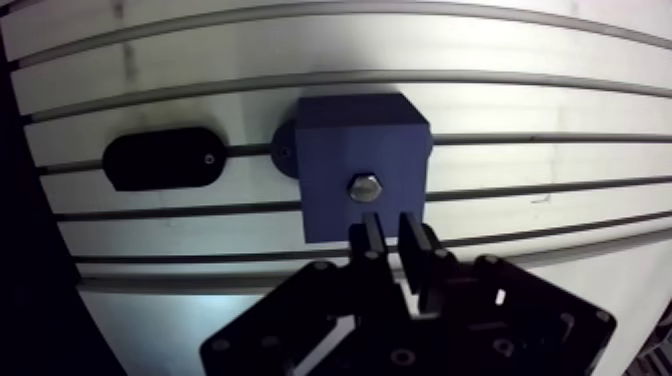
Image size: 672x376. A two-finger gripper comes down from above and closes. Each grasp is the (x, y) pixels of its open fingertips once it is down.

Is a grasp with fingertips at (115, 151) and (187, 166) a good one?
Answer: No

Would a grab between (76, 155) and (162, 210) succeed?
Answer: No

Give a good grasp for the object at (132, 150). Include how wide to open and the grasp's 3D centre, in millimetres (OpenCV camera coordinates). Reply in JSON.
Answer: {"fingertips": [[110, 132], [202, 193]], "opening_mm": 90, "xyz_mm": [-129, -22, 279]}

